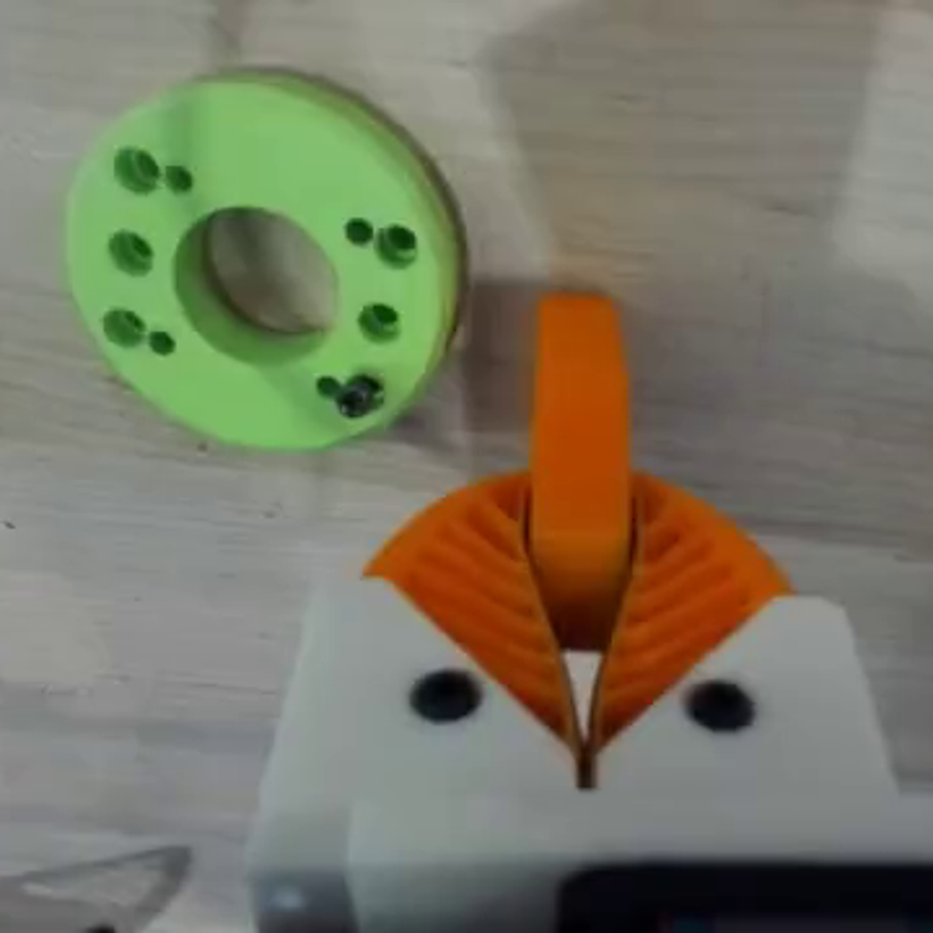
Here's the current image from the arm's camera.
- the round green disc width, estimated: 9.0 centimetres
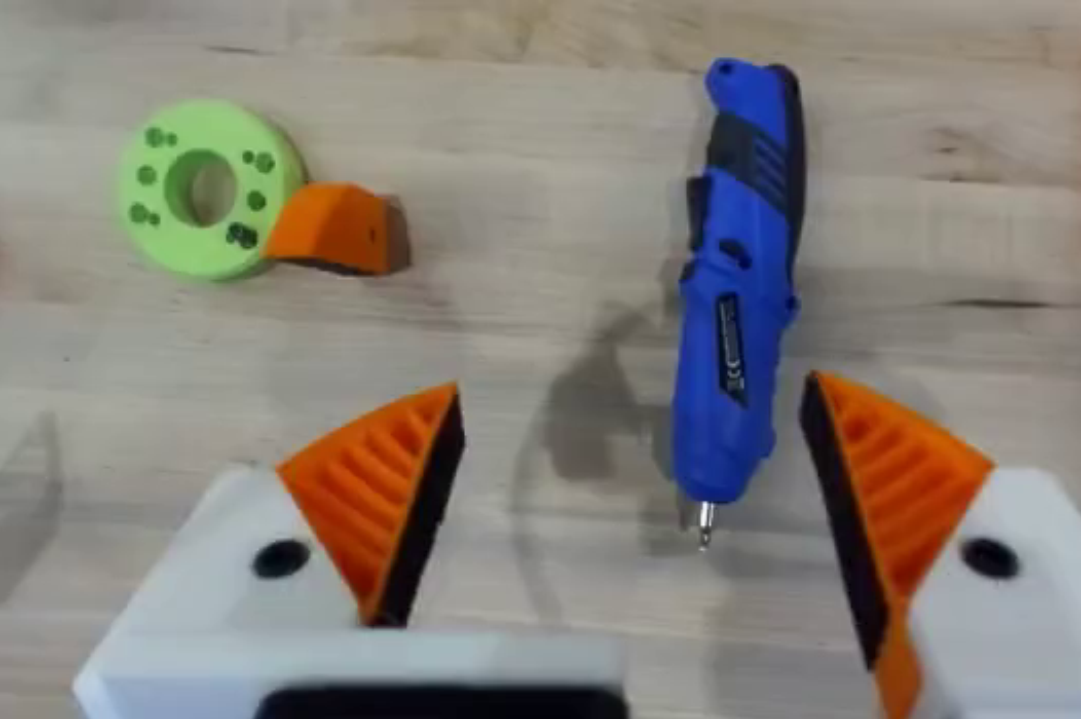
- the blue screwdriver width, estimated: 5.3 centimetres
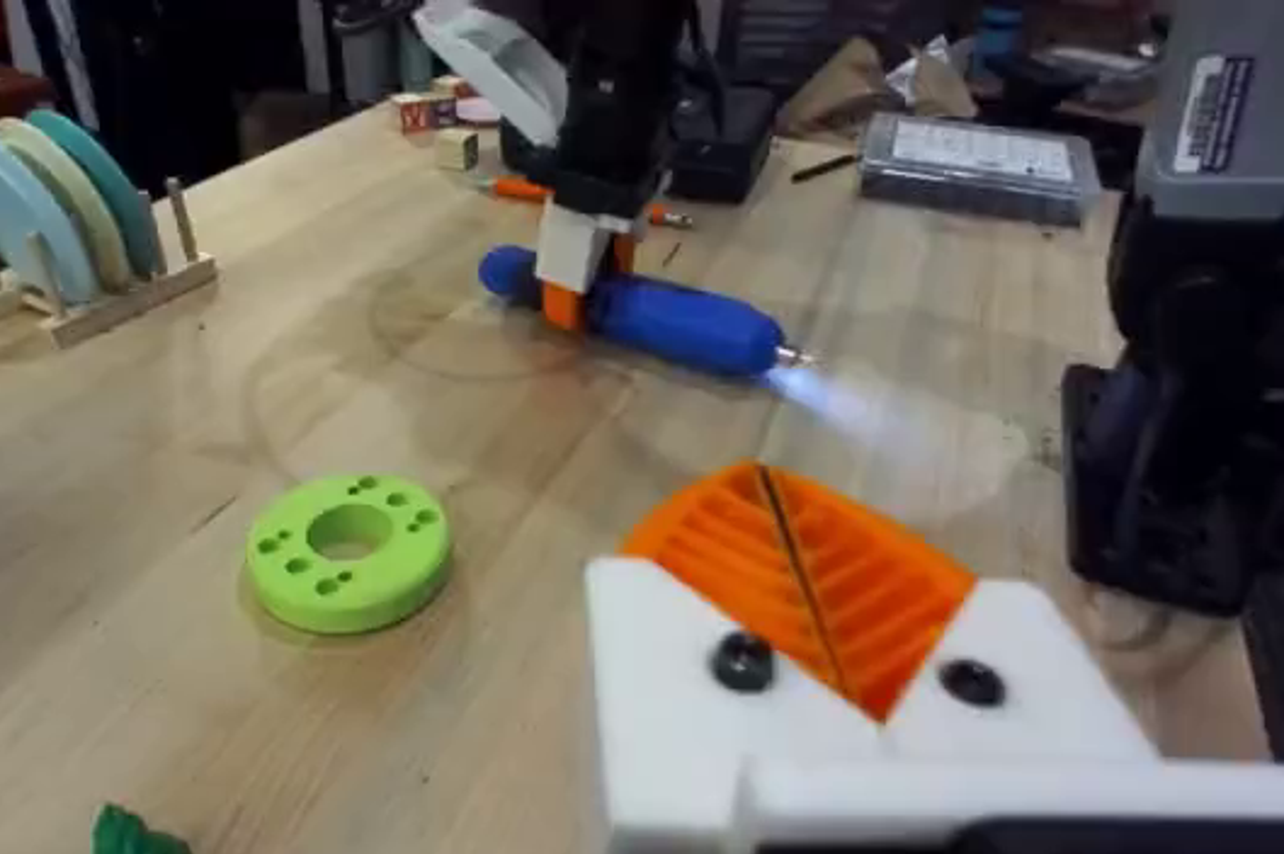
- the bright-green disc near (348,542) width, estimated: 8.5 centimetres
